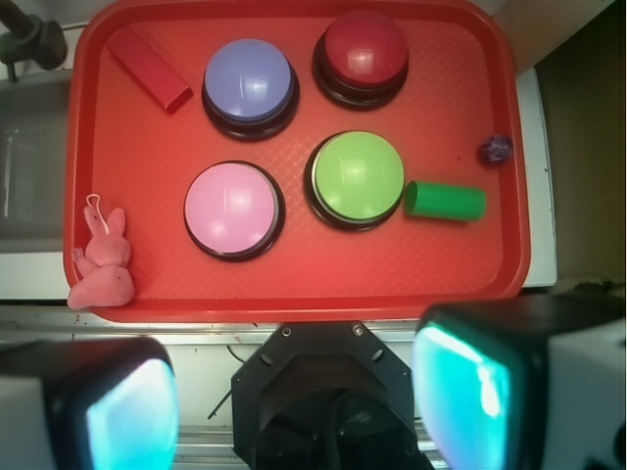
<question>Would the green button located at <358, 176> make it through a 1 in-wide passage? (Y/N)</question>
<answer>N</answer>
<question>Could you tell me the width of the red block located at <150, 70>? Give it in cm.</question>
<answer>Around 3 cm across.</answer>
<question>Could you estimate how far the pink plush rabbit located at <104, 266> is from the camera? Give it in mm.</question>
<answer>The camera is 261 mm from the pink plush rabbit located at <104, 266>.</answer>
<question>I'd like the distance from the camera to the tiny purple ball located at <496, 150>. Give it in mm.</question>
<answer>274 mm or so.</answer>
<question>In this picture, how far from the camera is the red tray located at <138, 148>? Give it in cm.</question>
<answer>Depth: 29 cm.</answer>
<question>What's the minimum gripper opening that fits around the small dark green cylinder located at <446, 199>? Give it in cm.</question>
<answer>3 cm or so.</answer>
